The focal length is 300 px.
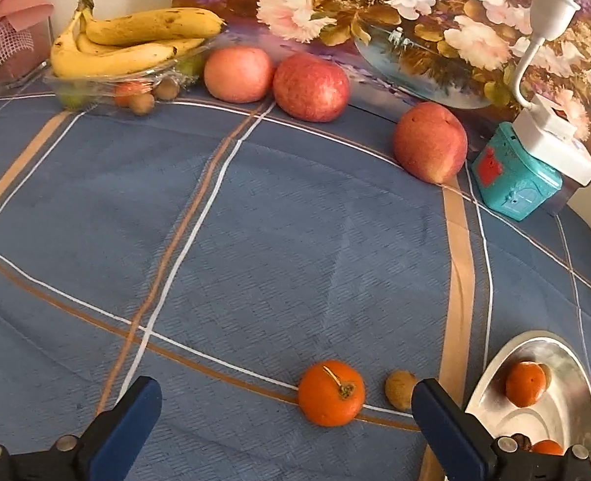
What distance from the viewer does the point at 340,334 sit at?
180mm

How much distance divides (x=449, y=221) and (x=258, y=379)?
0.209 metres

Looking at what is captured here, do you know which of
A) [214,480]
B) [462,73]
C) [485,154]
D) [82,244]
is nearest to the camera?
[214,480]

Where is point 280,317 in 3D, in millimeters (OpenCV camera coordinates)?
(-9, 46, 178)

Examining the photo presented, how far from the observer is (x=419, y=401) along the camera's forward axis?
8.6 cm

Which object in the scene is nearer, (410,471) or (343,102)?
(410,471)

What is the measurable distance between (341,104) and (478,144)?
0.186 m

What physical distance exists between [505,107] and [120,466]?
1.410ft

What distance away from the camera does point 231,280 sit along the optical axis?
0.185 meters

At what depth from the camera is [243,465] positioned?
0.416ft

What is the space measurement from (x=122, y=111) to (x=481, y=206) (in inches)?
15.45

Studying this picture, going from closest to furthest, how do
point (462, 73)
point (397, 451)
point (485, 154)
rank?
1. point (397, 451)
2. point (462, 73)
3. point (485, 154)

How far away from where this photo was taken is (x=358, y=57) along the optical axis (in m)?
0.290

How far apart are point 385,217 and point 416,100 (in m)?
0.179

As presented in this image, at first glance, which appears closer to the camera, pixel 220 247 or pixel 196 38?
pixel 220 247

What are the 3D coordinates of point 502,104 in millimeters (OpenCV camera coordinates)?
(241, -172, 269)

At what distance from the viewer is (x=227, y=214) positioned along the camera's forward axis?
0.211 meters

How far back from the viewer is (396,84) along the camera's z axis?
0.986 ft

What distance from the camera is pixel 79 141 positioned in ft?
0.763

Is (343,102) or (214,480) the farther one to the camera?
(343,102)

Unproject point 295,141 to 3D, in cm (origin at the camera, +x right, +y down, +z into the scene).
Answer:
(0.0, -9.1, 26.6)

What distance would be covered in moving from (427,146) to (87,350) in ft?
0.996

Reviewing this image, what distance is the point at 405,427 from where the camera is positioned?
0.502 ft
